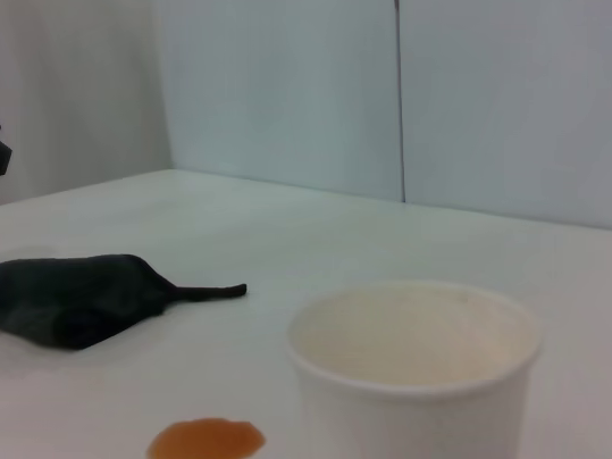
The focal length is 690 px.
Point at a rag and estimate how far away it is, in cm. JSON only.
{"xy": [60, 297], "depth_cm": 41.2}
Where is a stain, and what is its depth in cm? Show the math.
Pixel: (204, 443)
Edges: (149, 447), (261, 447)
Size in pixels = 261 - 149 = 112 px
True size ≈ 4.9 cm
Distance from the camera = focal length · true size / size in pixels = 690 · 4.9 / 112 = 30.2 cm
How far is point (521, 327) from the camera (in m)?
0.356
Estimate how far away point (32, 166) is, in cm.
134.3
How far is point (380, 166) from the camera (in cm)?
64.5
